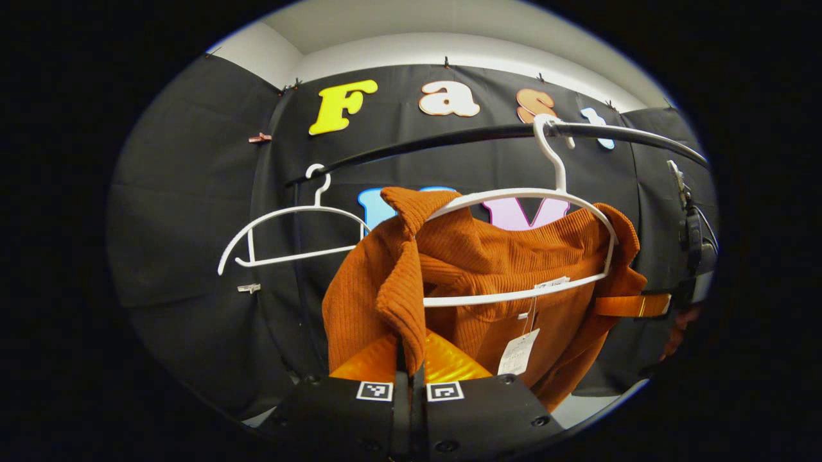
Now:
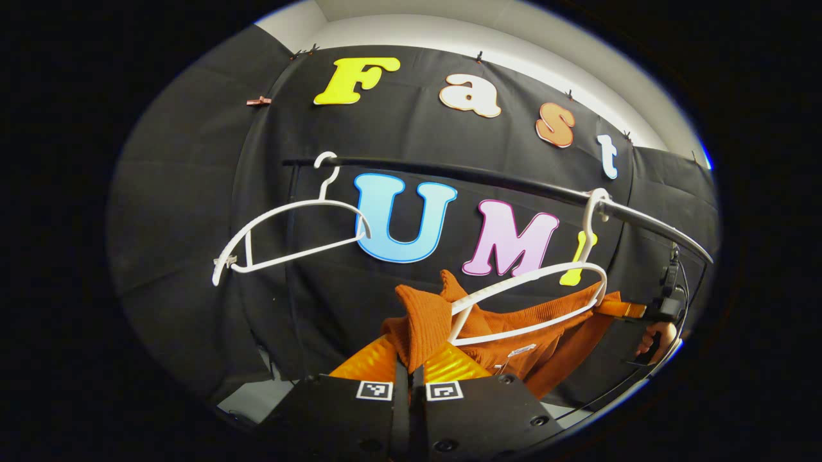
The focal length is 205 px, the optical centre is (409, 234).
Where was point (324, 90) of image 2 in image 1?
[316, 121]
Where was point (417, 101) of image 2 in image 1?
[400, 115]
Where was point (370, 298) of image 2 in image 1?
hidden
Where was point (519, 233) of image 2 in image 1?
[530, 222]
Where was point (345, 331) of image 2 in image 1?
hidden
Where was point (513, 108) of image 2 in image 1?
[491, 103]
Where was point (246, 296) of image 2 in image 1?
[271, 320]
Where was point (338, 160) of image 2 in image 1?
[326, 168]
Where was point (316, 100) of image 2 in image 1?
[311, 131]
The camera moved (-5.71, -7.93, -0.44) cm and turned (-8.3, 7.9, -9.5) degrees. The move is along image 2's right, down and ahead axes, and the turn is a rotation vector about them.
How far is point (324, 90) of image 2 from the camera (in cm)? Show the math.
Same point in image 1: (316, 121)
Lens distortion: too large to triangulate
Estimated depth ≈ 57.6 cm
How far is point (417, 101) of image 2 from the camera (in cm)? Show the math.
Same point in image 1: (400, 115)
Lens distortion: too large to triangulate
Estimated depth ≈ 61.1 cm
